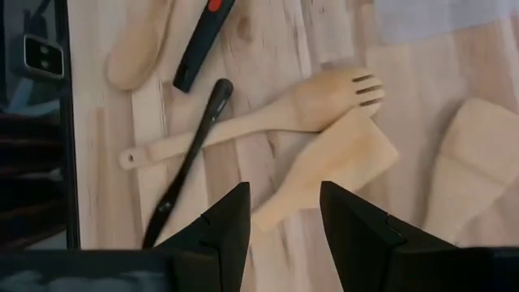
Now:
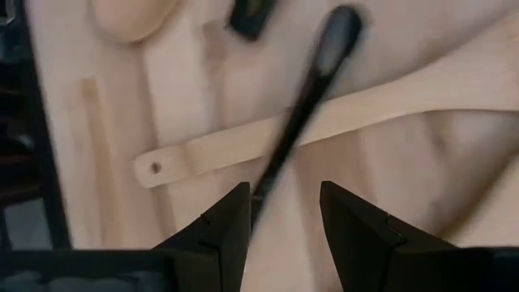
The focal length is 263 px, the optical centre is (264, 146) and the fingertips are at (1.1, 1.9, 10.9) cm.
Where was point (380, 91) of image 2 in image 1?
[243, 118]
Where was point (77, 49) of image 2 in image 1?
[96, 92]
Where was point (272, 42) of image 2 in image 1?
[196, 93]
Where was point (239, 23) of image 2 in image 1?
[178, 84]
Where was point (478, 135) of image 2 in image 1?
[288, 143]
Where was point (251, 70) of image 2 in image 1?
[186, 107]
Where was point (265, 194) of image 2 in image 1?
[186, 172]
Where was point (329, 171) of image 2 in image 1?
[221, 160]
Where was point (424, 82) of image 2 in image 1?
[262, 115]
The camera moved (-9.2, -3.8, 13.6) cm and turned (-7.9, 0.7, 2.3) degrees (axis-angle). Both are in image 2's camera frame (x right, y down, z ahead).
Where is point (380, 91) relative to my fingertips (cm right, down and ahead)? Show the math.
Match in image 1: (243, 118)
Lens distortion: small
Corrected for the turn = (243, 118) rotated by (7.9, -0.7, -2.3) degrees = (237, 81)
Shift in x = 237 − 380 = -143 px
Pixels from centre = 237 − 264 = -27 px
Depth = (focal length × move right − pixels from centre × move ahead) ÷ shift = (263 × (-9.2) − (-27) × 13.6) ÷ (-143) = (-2419.6 − (-367.2)) ÷ (-143) = -2052.4 ÷ (-143) = 14.4 cm
Right of the camera = (x − centre x) × depth ÷ focal length = (380 − 264) × 14.4 ÷ 263 = 6.4 cm
Down from the camera = (y − centre y) × depth ÷ focal length = (91 − 146) × 14.4 ÷ 263 = -3.0 cm
From the fingertips = (right, down, depth) − fingertips = (6.4, -3.0, 14.4) − (1.1, 1.9, 10.9) = (5.3, -4.9, 3.5) cm
Between the fingers? no
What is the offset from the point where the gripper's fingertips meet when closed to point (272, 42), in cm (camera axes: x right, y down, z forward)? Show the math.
Match in image 1: (196, 93)
Lens distortion: small
Corrected for the turn = (196, 93) rotated by (7.9, -0.7, -2.3) degrees = (187, 57)
Shift in x = 187 − 272 = -85 px
Pixels from centre = 187 − 264 = -77 px
Depth = (focal length × move right − pixels from centre × move ahead) ÷ shift = (263 × (-9.2) − (-77) × 13.6) ÷ (-85) = (-2419.6 − (-1047.2)) ÷ (-85) = -1372.4 ÷ (-85) = 16.1 cm
Right of the camera = (x − centre x) × depth ÷ focal length = (272 − 264) × 16.1 ÷ 263 = 0.5 cm
Down from the camera = (y − centre y) × depth ÷ focal length = (42 − 146) × 16.1 ÷ 263 = -6.4 cm
From the fingertips = (right, down, depth) − fingertips = (0.5, -6.4, 16.1) − (1.1, 1.9, 10.9) = (-0.6, -8.3, 5.2) cm
Between the fingers? no
